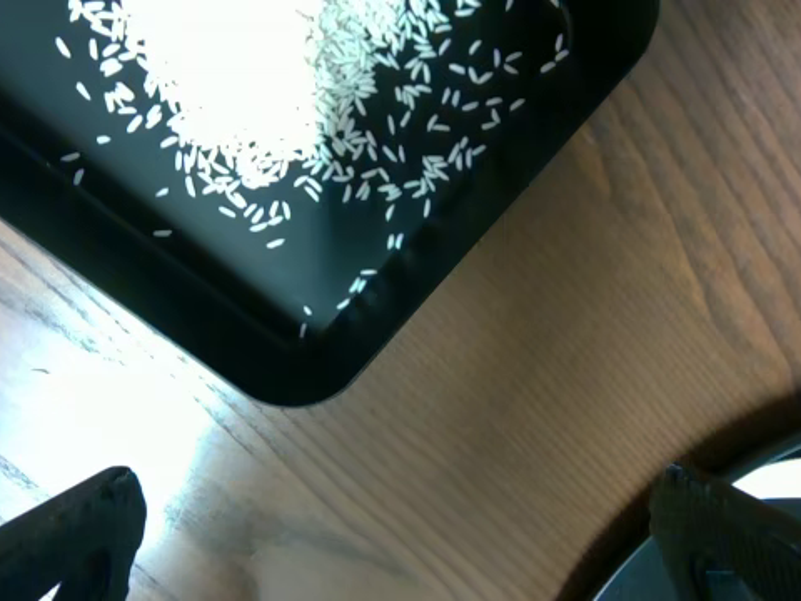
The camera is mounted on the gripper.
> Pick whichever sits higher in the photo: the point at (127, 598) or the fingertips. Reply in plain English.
The fingertips are higher in the photo.
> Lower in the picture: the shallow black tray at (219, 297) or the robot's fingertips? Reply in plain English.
In the picture, the robot's fingertips appear lower than the shallow black tray at (219, 297).
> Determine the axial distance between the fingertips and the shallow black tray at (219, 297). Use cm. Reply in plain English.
Only counting the approach direction, the shallow black tray at (219, 297) is forward of the fingertip plane by 11 centimetres.
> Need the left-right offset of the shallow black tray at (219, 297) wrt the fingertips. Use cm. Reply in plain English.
Measured left/right from the fingertips, the shallow black tray at (219, 297) sits 7 centimetres left.
